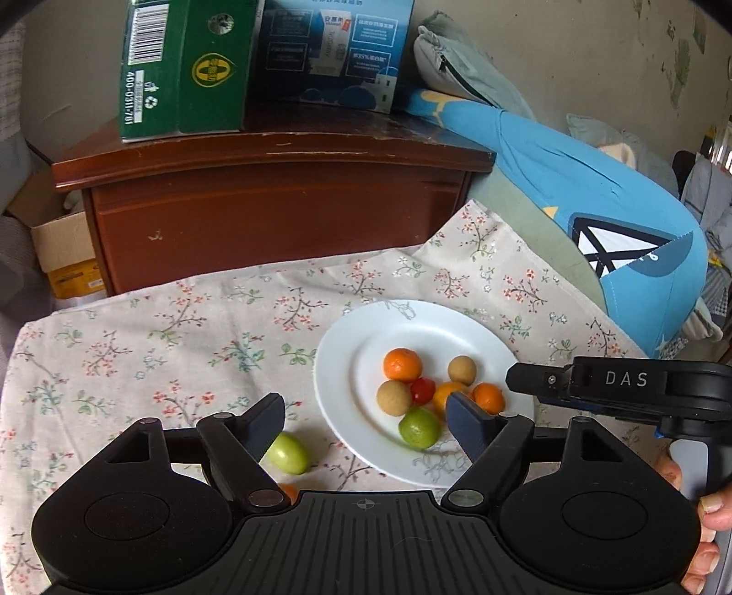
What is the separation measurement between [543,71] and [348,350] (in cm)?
101.3

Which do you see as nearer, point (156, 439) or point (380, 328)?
point (156, 439)

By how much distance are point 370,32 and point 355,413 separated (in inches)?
20.84

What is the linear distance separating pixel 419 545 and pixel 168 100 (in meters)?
0.317

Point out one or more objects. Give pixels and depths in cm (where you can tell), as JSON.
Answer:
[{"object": "orange fruit", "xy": [288, 490]}, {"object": "green fruit", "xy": [287, 452], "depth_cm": 21.2}]

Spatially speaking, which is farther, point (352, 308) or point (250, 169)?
point (352, 308)

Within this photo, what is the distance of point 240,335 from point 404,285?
201mm

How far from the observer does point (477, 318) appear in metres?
0.383

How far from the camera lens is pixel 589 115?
85.5 cm

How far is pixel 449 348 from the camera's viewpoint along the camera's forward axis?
1.118 ft

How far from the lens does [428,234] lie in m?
0.453

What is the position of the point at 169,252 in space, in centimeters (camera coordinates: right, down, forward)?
(-20.3, -6.5, 30.7)

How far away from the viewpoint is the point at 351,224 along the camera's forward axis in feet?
1.278

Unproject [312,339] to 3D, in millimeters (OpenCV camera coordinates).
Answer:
(-51, 23, 322)

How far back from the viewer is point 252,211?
32.2cm

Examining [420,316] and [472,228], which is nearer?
[420,316]

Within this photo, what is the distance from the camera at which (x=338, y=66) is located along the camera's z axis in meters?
0.431

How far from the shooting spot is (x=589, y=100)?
2.680ft
